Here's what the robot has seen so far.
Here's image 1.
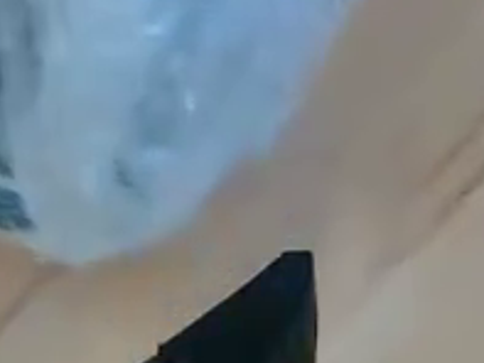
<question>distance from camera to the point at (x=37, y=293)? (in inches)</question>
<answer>around 10.4 in</answer>
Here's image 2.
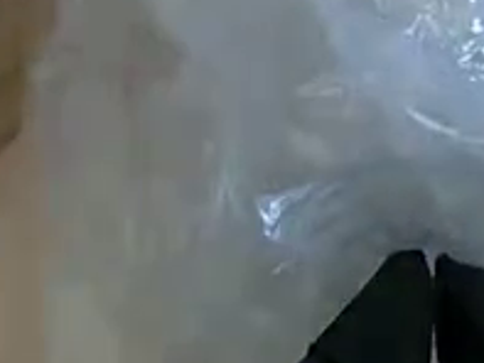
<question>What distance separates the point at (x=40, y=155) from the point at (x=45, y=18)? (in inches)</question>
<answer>around 1.5 in</answer>
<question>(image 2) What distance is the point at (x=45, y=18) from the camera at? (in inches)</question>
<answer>around 9.2 in</answer>
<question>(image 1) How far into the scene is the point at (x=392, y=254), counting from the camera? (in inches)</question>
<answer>around 9.8 in</answer>
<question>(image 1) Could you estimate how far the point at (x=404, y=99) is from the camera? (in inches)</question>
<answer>around 10.5 in</answer>
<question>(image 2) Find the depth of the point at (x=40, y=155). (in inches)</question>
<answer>around 9.0 in</answer>
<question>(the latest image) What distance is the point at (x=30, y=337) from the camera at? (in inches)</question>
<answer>around 8.7 in</answer>
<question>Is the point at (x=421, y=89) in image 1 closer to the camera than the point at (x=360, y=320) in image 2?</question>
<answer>no</answer>
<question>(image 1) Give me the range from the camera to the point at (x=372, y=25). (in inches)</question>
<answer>around 11.0 in</answer>
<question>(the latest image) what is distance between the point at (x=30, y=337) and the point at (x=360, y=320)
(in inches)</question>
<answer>around 6.2 in</answer>
